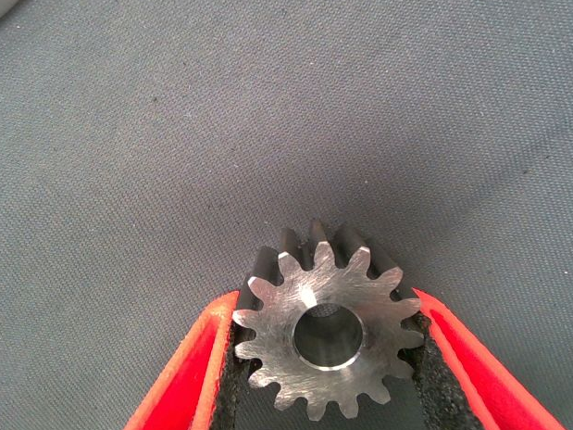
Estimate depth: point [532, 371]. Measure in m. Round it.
0.10 meters
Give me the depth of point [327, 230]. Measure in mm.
95 millimeters
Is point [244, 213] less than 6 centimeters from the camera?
no
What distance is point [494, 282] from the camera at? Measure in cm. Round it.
10 centimeters
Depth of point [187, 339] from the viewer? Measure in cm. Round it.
8 centimeters
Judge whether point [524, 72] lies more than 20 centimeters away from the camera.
no
